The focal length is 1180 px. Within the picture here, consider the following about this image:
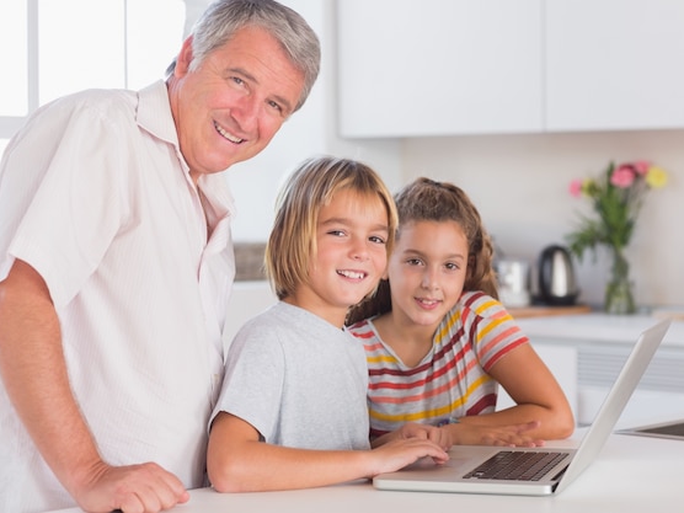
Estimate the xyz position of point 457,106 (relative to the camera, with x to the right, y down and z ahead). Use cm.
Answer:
(41, -54, 426)

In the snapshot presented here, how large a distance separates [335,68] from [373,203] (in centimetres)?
264

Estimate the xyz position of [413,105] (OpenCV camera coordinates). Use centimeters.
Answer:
(27, -56, 436)

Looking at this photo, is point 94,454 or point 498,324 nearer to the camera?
point 94,454

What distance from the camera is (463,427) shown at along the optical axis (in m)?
2.04

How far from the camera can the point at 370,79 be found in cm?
445

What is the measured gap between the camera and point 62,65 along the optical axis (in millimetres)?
3772

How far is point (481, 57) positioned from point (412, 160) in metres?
0.76

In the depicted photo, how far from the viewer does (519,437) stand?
1987mm

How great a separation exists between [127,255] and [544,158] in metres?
2.98

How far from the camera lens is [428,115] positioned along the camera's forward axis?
4.33 m

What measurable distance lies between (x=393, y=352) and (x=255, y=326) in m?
0.49

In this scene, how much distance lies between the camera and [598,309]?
438 cm

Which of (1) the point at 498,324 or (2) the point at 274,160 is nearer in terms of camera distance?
(1) the point at 498,324

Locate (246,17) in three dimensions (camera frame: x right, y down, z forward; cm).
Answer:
(-15, -38, 186)

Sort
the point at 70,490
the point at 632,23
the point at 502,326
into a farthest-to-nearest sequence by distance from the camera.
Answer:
the point at 632,23, the point at 502,326, the point at 70,490

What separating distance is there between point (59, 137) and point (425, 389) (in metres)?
0.89

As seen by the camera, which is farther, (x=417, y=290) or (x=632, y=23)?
(x=632, y=23)

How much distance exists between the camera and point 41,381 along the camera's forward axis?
1618 millimetres

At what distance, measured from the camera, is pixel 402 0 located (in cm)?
435

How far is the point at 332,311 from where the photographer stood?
77.1 inches

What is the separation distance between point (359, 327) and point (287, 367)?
0.51 metres

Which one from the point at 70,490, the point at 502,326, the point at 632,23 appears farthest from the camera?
the point at 632,23
